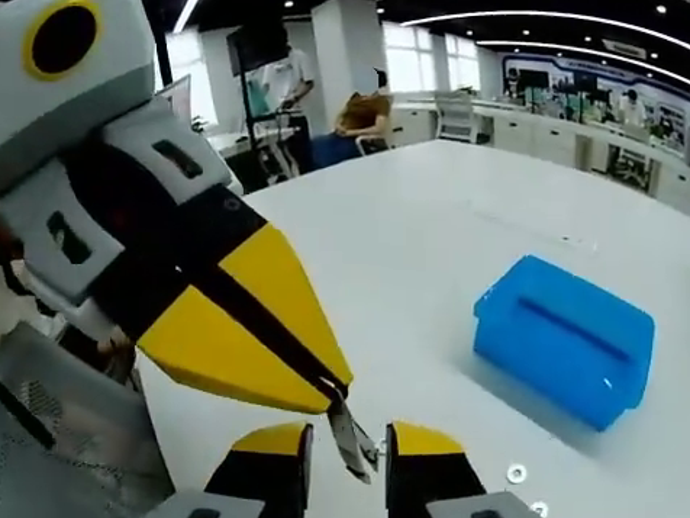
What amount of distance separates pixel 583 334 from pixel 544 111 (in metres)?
5.135

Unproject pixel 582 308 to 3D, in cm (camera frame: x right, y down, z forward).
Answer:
(24.5, 4.8, 24.4)

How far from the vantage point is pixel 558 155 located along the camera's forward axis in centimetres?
196.5

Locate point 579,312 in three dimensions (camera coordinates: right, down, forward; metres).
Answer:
(0.244, 0.053, 0.248)

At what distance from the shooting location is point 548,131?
76.97 inches

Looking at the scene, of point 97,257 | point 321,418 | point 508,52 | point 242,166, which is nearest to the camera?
point 97,257

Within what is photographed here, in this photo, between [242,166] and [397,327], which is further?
[242,166]

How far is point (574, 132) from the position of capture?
176.7cm

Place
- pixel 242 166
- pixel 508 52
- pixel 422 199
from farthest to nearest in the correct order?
pixel 508 52 → pixel 242 166 → pixel 422 199

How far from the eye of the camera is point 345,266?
0.412m

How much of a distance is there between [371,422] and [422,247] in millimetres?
276

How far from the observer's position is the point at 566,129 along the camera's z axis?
1819 millimetres

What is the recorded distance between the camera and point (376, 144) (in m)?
2.218

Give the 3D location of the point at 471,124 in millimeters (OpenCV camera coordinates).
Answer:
(1187, -1282, 2513)

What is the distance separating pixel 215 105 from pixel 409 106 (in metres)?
2.723

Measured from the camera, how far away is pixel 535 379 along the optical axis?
206mm

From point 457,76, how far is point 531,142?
394.4 centimetres

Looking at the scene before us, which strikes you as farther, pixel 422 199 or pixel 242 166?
pixel 242 166

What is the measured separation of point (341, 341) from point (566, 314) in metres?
0.243

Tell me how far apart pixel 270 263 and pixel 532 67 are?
22.538ft

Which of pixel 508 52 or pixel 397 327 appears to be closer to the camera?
pixel 397 327

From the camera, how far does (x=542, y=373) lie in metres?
0.198

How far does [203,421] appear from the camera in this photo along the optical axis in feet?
0.731
